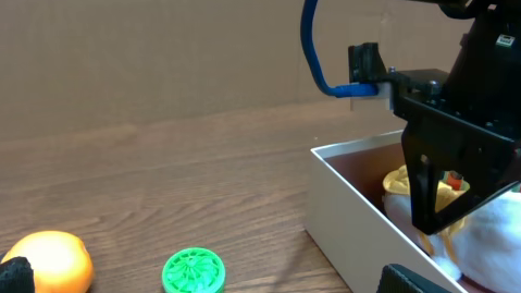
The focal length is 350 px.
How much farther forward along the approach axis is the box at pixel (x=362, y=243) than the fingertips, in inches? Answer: Something like 4.9 in.
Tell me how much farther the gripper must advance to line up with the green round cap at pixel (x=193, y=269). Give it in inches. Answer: Roughly 5.6 in ahead of the tips.
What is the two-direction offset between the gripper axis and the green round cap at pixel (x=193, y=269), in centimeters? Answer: Shift 1.2 cm to the left and 13.9 cm down.
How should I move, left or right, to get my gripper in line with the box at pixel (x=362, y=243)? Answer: Right.
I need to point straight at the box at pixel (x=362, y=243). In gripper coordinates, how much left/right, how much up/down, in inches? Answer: In the tool frame, pointing the fingers straight at the box at pixel (x=362, y=243) calls for a shift of 4.3 in to the right and 3.8 in down.
